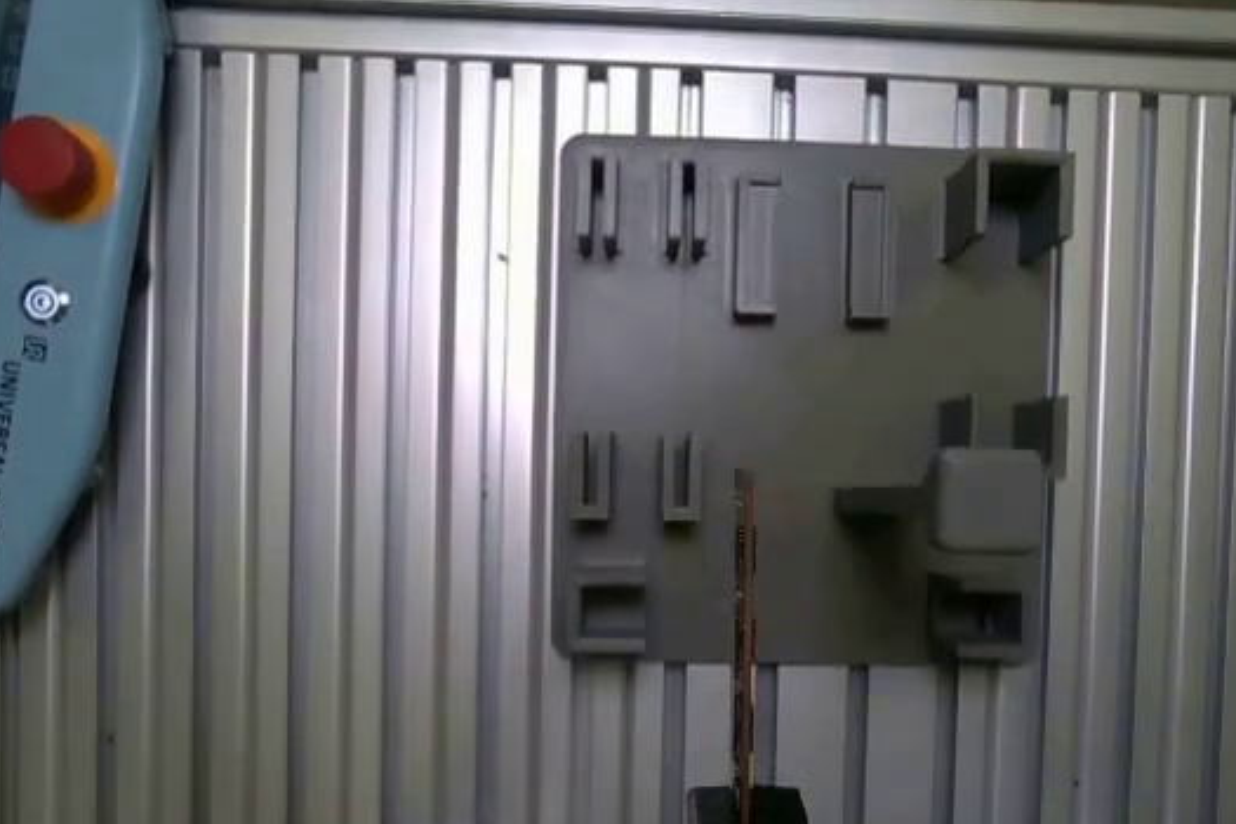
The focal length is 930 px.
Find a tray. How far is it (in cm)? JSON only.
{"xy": [806, 382], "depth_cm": 38.7}
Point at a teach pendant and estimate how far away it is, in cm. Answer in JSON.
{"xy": [5, 267], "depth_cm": 34.7}
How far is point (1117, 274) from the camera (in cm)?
39.8
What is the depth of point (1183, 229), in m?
0.40
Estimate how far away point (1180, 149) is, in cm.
39.7
